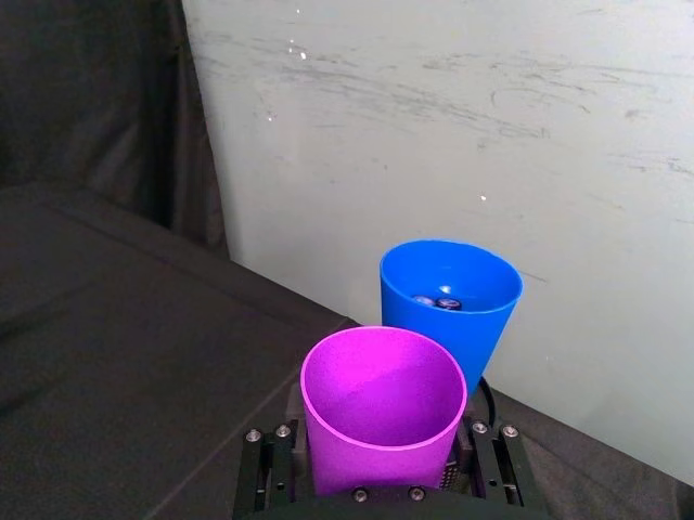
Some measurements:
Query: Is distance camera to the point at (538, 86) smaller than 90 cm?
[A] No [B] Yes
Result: B
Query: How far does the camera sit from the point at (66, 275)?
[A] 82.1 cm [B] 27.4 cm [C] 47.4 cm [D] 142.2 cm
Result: C
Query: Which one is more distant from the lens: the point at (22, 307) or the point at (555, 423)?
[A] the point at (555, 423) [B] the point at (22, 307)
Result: B
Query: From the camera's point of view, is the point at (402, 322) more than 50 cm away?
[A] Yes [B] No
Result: B
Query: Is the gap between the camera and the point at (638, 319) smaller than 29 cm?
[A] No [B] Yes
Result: A
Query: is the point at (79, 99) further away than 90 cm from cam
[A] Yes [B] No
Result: B
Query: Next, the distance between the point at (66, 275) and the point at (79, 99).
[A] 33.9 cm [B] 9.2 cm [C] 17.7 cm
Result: A
